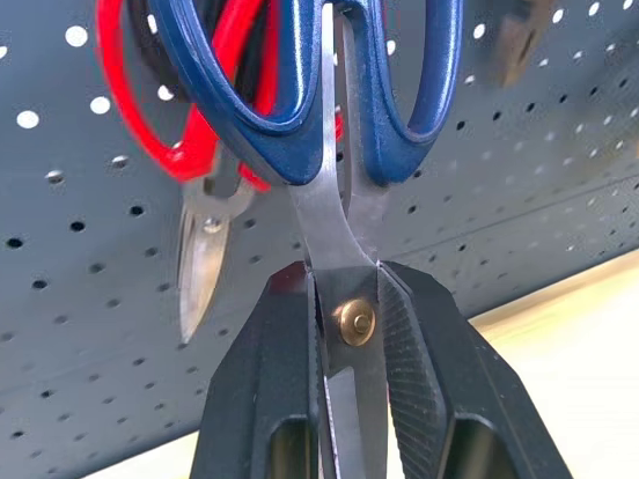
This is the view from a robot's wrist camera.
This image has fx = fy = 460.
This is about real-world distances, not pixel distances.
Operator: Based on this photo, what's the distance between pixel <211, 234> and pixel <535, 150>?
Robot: 8.4in
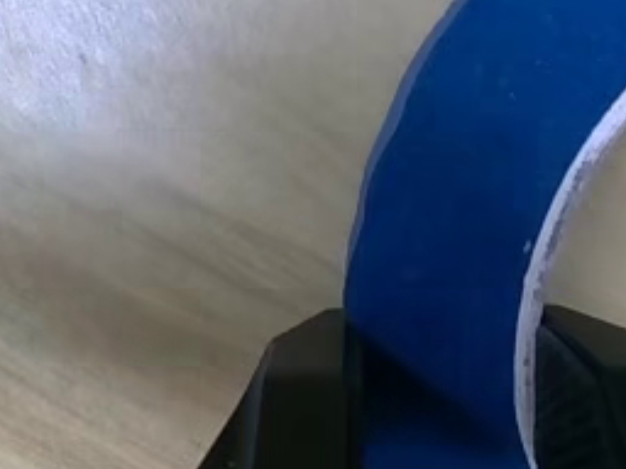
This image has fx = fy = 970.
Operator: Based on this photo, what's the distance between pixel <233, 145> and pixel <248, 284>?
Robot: 0.6in
